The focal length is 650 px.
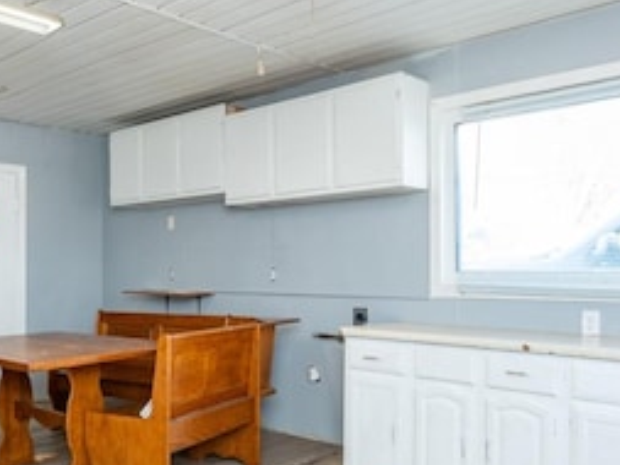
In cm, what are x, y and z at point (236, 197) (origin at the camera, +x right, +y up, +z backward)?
(-56, 25, -480)

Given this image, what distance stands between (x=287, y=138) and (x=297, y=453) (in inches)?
84.6

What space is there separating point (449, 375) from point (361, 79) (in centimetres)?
220

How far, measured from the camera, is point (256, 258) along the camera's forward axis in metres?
5.11

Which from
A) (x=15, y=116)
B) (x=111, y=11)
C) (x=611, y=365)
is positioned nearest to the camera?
(x=611, y=365)

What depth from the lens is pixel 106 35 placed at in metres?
3.74

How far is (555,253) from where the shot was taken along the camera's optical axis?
3.75m

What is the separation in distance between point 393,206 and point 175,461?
7.20ft

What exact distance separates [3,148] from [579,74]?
15.1 feet

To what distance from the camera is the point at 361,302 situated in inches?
176

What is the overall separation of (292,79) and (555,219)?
2122 millimetres

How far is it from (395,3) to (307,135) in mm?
1179

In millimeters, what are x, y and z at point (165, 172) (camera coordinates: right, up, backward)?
(-1212, 483, -5317)

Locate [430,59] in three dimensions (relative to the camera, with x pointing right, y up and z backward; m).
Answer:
(0.73, 1.06, -4.21)

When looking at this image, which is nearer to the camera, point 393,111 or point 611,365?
point 611,365

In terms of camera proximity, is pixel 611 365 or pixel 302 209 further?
pixel 302 209

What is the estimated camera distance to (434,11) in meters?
3.57

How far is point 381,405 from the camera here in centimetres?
356

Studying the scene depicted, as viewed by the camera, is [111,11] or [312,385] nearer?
[111,11]

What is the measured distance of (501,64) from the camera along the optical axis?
3.94m

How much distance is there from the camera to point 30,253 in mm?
5751

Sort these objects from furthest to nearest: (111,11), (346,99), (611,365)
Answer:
(346,99) > (111,11) > (611,365)

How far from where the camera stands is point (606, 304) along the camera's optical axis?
11.4 feet
